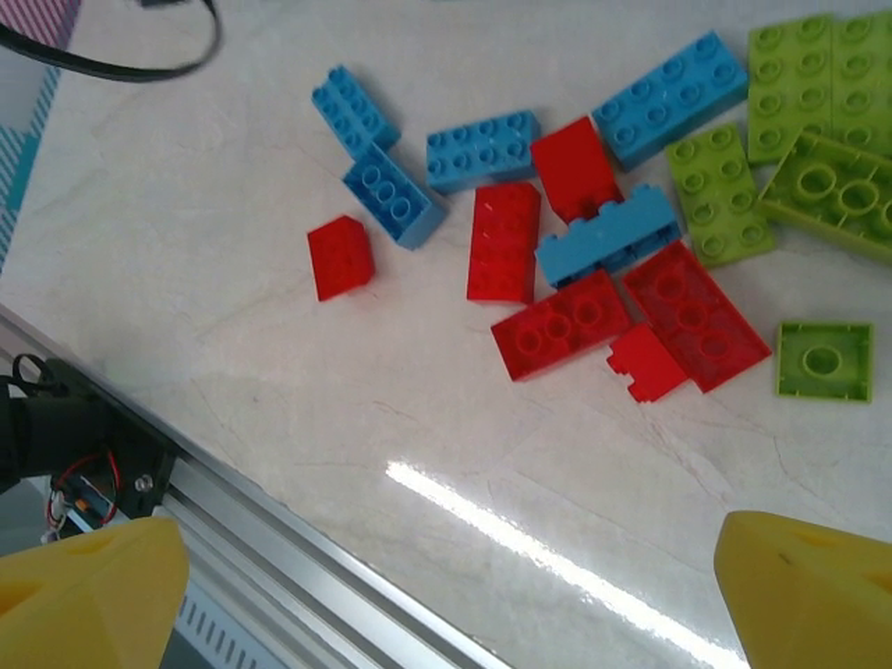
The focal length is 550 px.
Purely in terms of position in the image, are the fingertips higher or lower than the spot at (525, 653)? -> The fingertips are higher in the image.
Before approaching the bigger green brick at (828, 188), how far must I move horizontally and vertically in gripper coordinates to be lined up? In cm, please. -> In the tool frame, pointing the fingers straight at the bigger green brick at (828, 188) calls for a shift of 15.5 centimetres right and 2.9 centimetres up.
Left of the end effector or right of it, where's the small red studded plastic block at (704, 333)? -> From what I can see, right.
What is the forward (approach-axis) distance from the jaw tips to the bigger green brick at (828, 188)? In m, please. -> That'd be 0.156 metres.
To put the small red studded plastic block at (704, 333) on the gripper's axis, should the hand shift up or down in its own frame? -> For pointing at the small red studded plastic block at (704, 333), the required vertical shift in the gripper's own frame is down.
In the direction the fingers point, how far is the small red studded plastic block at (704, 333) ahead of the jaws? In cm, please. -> Approximately 14.6 centimetres.
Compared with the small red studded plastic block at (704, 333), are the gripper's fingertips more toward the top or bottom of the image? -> The gripper's fingertips are closer to the bottom edge than the small red studded plastic block at (704, 333).
